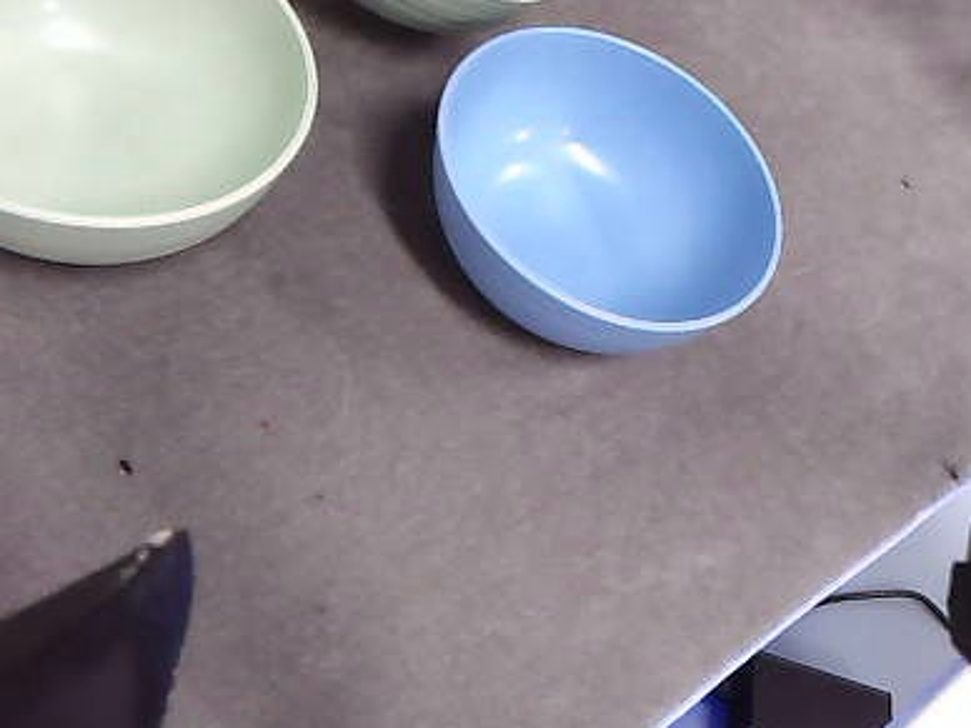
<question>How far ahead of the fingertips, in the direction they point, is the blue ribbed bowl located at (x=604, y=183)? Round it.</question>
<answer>35 cm</answer>
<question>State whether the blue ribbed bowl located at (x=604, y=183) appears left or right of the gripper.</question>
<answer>right</answer>
